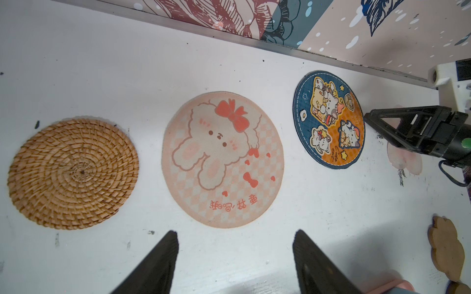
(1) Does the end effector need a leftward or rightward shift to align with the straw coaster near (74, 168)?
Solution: left
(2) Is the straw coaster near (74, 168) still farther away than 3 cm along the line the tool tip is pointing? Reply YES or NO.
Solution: YES
